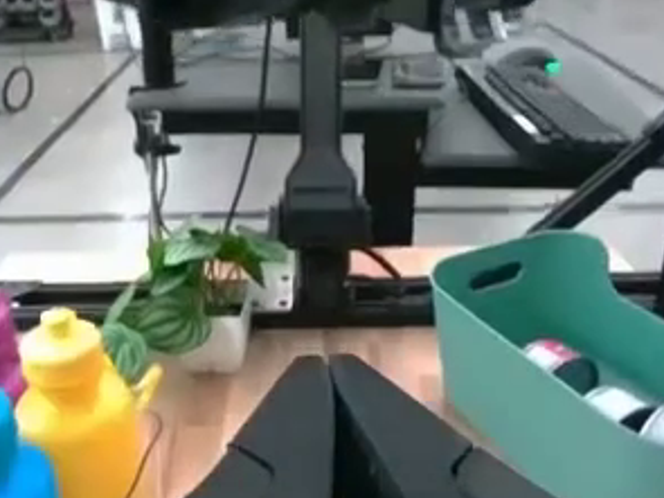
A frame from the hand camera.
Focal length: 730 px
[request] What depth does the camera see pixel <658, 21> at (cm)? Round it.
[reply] 510
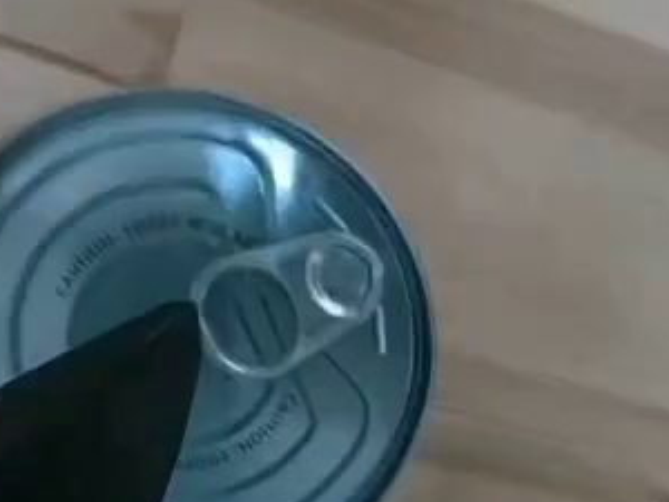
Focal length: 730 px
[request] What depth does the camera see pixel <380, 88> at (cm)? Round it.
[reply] 15
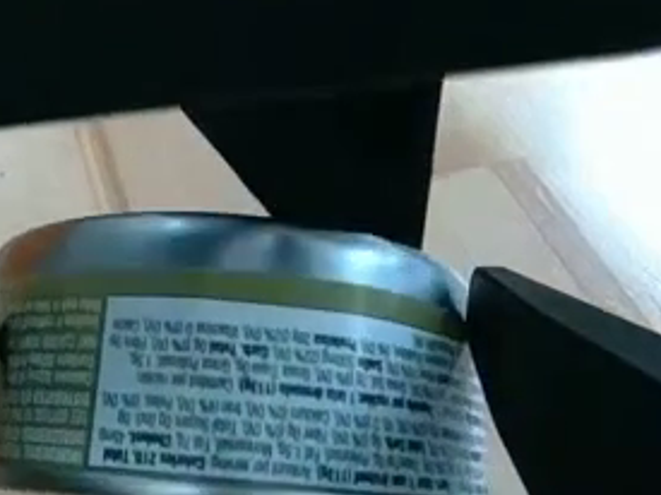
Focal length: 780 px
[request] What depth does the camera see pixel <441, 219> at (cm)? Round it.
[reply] 23
